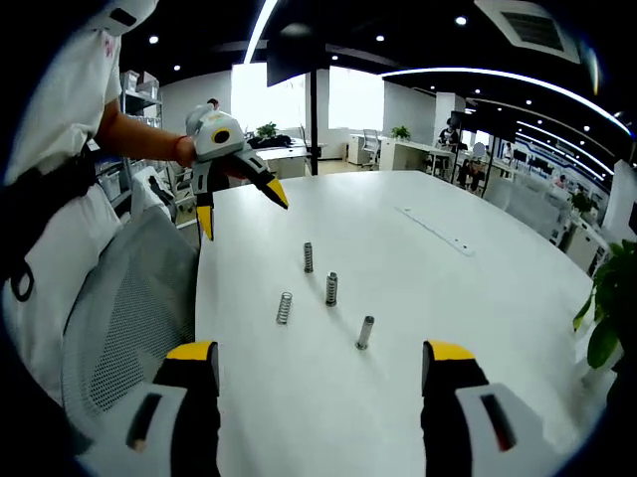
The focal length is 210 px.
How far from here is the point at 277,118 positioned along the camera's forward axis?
12.908 feet

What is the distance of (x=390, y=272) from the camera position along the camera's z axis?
14.68 inches

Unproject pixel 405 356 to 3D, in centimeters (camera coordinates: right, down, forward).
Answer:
(10.8, 14.2, 23.0)

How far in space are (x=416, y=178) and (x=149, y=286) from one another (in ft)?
3.880

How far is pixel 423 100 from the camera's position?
4.717 meters

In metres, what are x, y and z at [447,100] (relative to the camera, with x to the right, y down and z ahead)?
(3.416, -3.987, 3.908)

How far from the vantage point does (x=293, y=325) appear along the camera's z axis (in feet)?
0.909

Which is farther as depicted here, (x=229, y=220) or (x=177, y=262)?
(x=229, y=220)

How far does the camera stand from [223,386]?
0.190m

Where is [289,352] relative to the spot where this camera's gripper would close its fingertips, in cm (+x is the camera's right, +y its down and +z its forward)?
(-4.6, 7.2, 11.5)

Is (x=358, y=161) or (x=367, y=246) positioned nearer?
(x=367, y=246)

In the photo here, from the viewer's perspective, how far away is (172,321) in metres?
0.258

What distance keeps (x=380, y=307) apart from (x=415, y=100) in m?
6.807

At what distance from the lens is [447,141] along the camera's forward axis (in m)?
3.343

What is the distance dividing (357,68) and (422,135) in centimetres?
292.1

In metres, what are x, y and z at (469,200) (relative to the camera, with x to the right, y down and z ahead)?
(0.675, -0.214, 0.774)

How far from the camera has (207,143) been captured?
9.33 inches

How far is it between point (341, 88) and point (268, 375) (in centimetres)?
561.3

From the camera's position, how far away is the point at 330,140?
15.589 ft

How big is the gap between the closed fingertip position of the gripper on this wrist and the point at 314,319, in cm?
16.7

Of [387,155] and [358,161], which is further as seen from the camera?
[358,161]

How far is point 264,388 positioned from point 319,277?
0.209 metres

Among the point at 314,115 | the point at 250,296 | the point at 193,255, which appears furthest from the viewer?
the point at 314,115

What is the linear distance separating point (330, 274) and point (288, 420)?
196 mm

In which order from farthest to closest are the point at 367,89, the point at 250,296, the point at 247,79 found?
the point at 367,89 → the point at 247,79 → the point at 250,296

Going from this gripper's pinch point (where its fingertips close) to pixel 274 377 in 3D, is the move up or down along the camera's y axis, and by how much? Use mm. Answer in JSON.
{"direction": "down", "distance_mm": 93}

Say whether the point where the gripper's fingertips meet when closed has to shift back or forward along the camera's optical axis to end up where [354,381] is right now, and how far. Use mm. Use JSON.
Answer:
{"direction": "forward", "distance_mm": 81}
